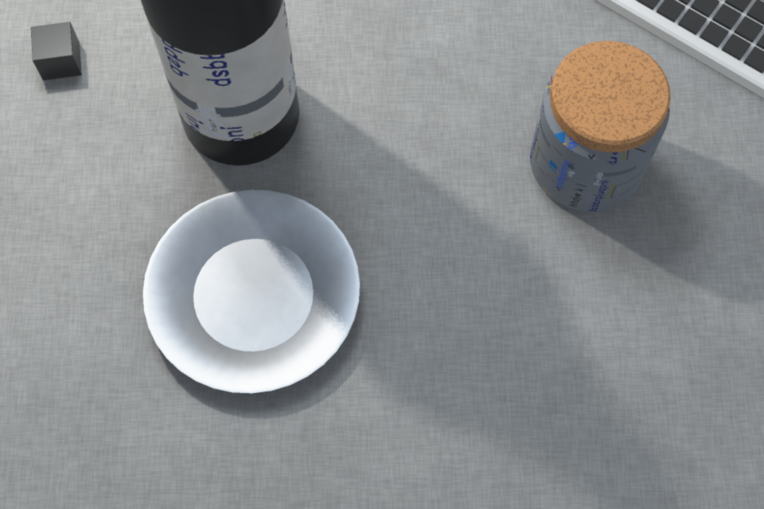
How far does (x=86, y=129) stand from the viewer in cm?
89.0

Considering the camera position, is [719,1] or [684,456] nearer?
[684,456]

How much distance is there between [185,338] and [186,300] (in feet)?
0.098

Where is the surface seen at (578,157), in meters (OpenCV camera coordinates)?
(0.130, -0.064, 0.789)

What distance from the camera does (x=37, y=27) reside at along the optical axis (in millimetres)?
888

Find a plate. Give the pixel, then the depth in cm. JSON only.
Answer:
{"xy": [251, 291], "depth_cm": 83.8}

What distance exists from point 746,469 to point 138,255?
44.5cm

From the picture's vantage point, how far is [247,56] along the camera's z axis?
0.746 m

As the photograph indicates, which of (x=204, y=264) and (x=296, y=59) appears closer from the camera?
(x=204, y=264)

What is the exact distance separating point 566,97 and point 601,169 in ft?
0.179

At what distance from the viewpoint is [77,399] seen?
813mm

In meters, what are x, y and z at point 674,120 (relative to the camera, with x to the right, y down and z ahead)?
(0.219, -0.100, 0.891)

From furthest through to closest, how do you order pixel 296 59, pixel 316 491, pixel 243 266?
pixel 296 59 > pixel 243 266 > pixel 316 491

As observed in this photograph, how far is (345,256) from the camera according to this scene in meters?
0.835

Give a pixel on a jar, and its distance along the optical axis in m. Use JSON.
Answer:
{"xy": [599, 125], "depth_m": 0.770}

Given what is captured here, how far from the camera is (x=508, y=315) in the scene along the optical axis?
83.5cm

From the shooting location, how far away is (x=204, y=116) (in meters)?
0.813

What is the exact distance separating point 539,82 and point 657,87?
14.0 cm

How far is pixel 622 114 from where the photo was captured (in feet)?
2.535
